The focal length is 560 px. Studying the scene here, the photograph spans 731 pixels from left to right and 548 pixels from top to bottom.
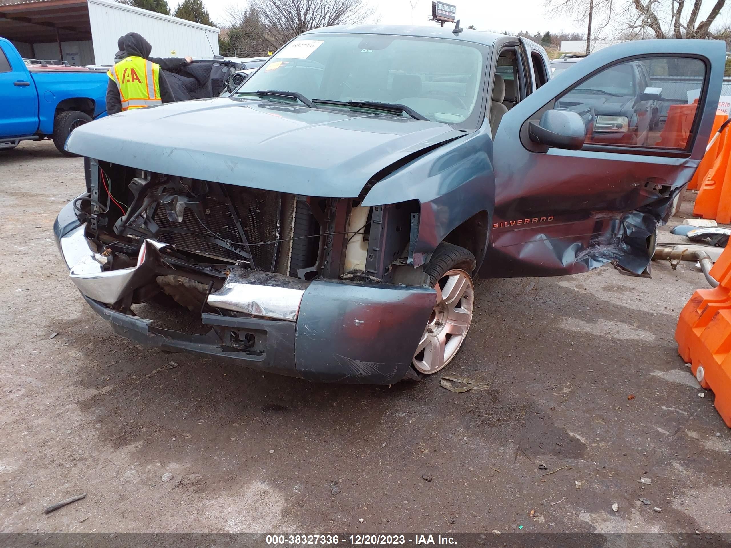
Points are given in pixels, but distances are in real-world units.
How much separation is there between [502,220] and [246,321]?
180 cm

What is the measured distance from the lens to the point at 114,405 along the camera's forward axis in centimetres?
290

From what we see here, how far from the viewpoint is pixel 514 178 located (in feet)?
11.1

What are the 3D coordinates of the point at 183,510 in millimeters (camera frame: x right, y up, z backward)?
(-727, -945, -2234)

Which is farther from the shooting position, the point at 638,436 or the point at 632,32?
the point at 632,32

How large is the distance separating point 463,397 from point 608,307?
6.86 feet

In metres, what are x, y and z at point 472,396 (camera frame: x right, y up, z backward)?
(0.61, -0.69, -3.17)

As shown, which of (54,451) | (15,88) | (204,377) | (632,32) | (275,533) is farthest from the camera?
(632,32)

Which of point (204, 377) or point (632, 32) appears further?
point (632, 32)

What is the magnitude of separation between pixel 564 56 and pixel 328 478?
18.7 m

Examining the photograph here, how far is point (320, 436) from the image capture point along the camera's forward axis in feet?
8.98

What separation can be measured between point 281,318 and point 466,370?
150 cm

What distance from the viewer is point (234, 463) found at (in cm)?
252

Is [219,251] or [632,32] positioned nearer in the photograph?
[219,251]

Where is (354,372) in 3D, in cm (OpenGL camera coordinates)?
(-5, -45, -254)

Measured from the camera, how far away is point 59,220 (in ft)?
11.0

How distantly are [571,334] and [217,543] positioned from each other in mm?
2907

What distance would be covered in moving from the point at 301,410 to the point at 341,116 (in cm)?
165

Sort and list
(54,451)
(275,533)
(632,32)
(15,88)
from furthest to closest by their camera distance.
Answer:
(632,32)
(15,88)
(54,451)
(275,533)

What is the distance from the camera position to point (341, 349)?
2436mm

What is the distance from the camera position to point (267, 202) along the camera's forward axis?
2703 millimetres

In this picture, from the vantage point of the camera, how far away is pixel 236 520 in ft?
7.22

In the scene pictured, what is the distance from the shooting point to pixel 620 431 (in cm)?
293
